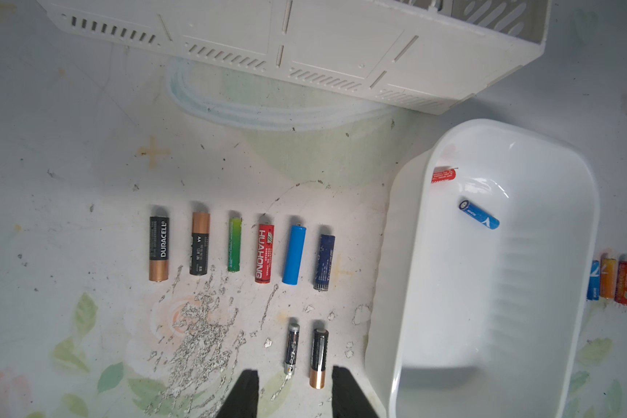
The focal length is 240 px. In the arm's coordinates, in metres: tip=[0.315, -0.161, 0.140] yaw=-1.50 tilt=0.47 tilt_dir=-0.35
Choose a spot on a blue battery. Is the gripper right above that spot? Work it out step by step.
Blue battery: pixel (296, 241)
Where the gripper would land: (267, 283)
Error right in the picture ≈ 0.025 m
Error up in the picture ≈ 0.036 m
Picture right, in the arm's axes = (cos(yaw), sin(yaw)) = (cos(-1.50), sin(-1.50)) = (0.071, -0.997)
Picture up, in the arm's axes = (-sin(yaw), cos(yaw)) = (0.997, 0.071)
Move = error right × picture right + error up × picture up = 0.025 × (0.071, -0.997) + 0.036 × (0.997, 0.071) = (0.038, -0.022) m
New position = tip + move = (0.315, -0.161) + (0.038, -0.022) = (0.353, -0.183) m
Distance to move = √(0.038² + (-0.022)²) = 0.044 m
Lined up (within 0.02 m)? 0.044 ≥ 0.02, so no
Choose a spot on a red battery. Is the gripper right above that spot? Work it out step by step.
Red battery: pixel (264, 247)
Where the gripper would land: (267, 283)
Error right in the picture ≈ -0.003 m
Error up in the picture ≈ 0.032 m
Picture right, in the arm's axes = (cos(yaw), sin(yaw)) = (cos(-1.50), sin(-1.50)) = (0.071, -0.997)
Picture up, in the arm's axes = (-sin(yaw), cos(yaw)) = (0.997, 0.071)
Move = error right × picture right + error up × picture up = -0.003 × (0.071, -0.997) + 0.032 × (0.997, 0.071) = (0.032, 0.005) m
New position = tip + move = (0.315, -0.161) + (0.032, 0.005) = (0.347, -0.156) m
Distance to move = √(0.032² + 0.005²) = 0.032 m
Lined up (within 0.02 m)? 0.032 ≥ 0.02, so no
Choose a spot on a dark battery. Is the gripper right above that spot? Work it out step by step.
Dark battery: pixel (325, 253)
Where the gripper would land: (267, 283)
Error right in the picture ≈ 0.050 m
Error up in the picture ≈ 0.026 m
Picture right, in the arm's axes = (cos(yaw), sin(yaw)) = (cos(-1.50), sin(-1.50)) = (0.071, -0.997)
Picture up, in the arm's axes = (-sin(yaw), cos(yaw)) = (0.997, 0.071)
Move = error right × picture right + error up × picture up = 0.050 × (0.071, -0.997) + 0.026 × (0.997, 0.071) = (0.029, -0.048) m
New position = tip + move = (0.315, -0.161) + (0.029, -0.048) = (0.344, -0.209) m
Distance to move = √(0.029² + (-0.048)²) = 0.056 m
Lined up (within 0.02 m)? 0.056 ≥ 0.02, so no
